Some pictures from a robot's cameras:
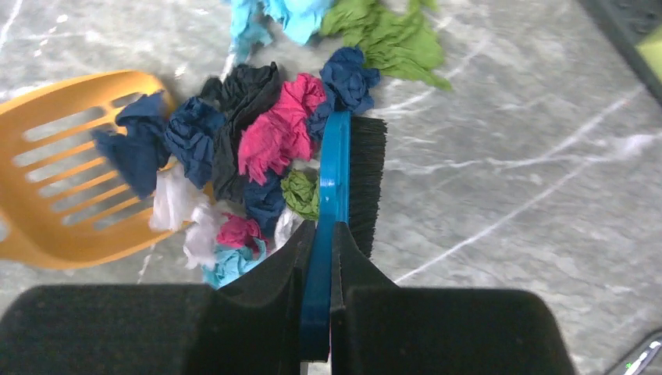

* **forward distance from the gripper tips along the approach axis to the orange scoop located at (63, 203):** 5.0 cm
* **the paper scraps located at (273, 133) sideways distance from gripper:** 3.0 cm to the left
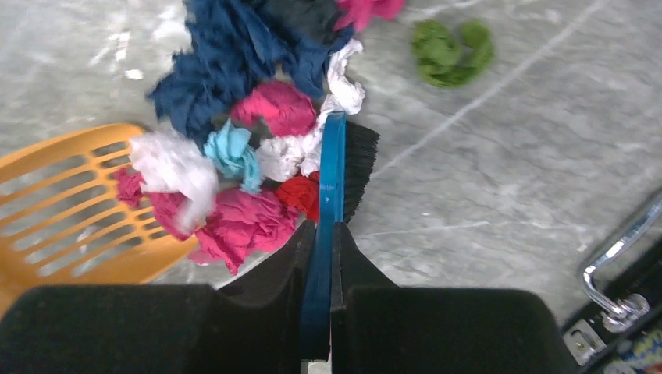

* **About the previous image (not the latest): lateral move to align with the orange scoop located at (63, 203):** 17.4 cm to the left
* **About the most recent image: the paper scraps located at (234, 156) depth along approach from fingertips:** 5.6 cm
